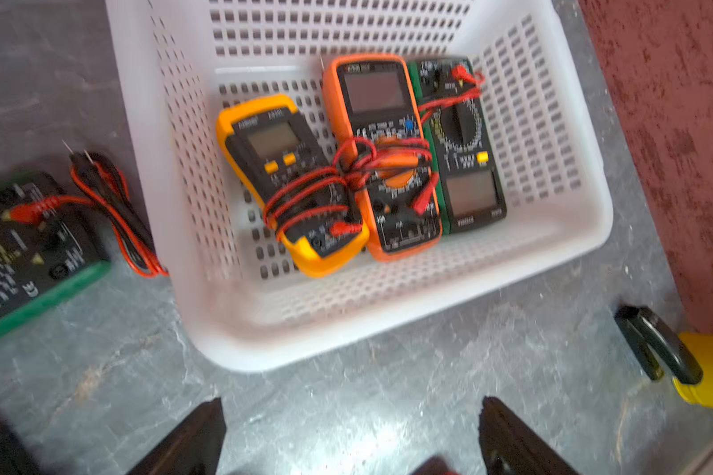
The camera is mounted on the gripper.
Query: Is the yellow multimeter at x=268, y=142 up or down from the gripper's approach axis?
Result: Up
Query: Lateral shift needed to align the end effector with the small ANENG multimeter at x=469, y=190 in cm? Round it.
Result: 12 cm to the right
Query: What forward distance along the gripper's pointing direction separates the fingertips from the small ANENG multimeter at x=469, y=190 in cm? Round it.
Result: ~24 cm
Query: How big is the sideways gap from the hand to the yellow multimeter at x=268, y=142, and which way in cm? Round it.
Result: 6 cm to the left
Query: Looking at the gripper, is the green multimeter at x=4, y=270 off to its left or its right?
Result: Left
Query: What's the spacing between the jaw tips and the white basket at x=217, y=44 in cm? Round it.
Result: ~27 cm
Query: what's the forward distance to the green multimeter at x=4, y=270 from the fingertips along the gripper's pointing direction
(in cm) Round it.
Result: ~10 cm
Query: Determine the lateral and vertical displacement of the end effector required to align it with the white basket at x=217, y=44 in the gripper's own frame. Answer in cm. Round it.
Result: 11 cm to the left and 11 cm up
